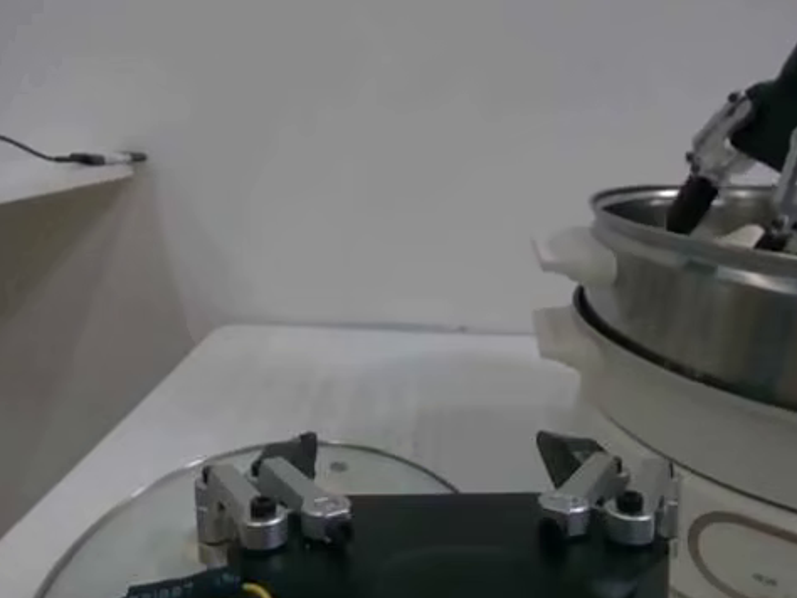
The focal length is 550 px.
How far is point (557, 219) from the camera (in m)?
0.670
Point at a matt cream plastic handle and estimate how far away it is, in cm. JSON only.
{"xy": [572, 254], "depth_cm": 34.2}
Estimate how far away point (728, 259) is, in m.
0.260
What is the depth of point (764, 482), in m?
0.274
